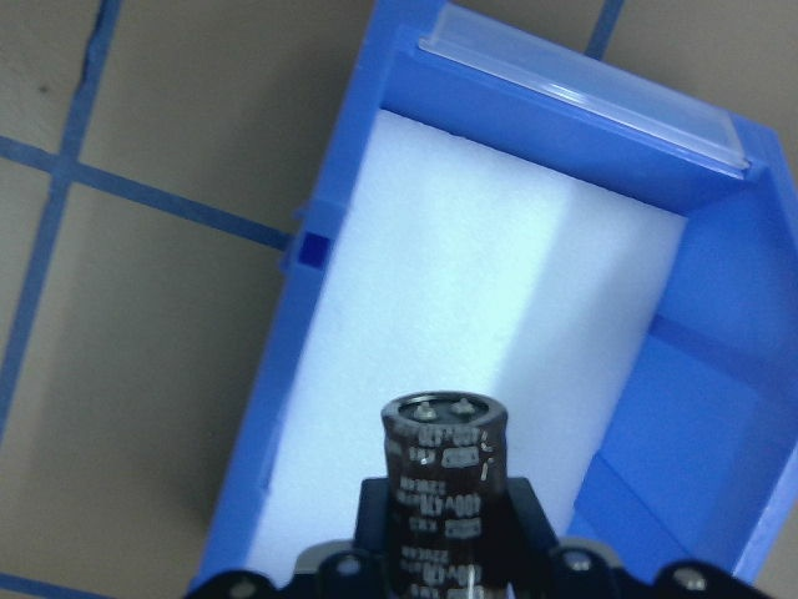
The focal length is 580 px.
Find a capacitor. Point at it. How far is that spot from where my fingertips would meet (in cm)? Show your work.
Where the fingertips would meet: at (445, 512), depth ≈ 16.0 cm
Capacitor: at (444, 436), depth ≈ 13.1 cm
Forward = object depth - fingertip depth = 13.1 - 16.0 = -2.9 cm
Right of the fingertips ≈ -0.2 cm
Down from the fingertips ≈ -2.8 cm
Distance = sqrt(forward^2 + right^2 + down^2) = sqrt((-2.9)^2 + (-0.2)^2 + (-2.8)^2) = 4.0 cm
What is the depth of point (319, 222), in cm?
20.3
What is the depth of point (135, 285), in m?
0.304
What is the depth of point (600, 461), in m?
0.346
